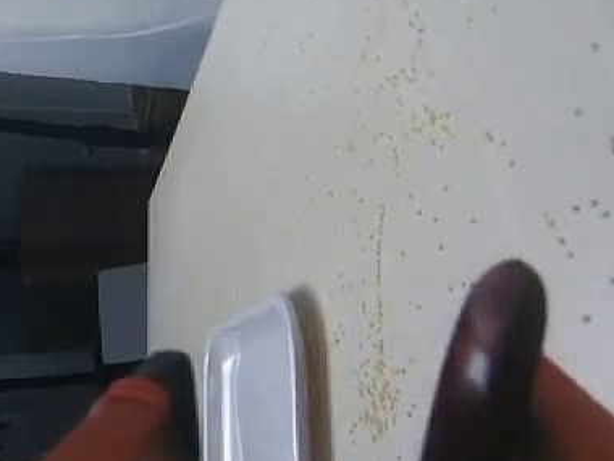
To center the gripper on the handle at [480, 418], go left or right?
right
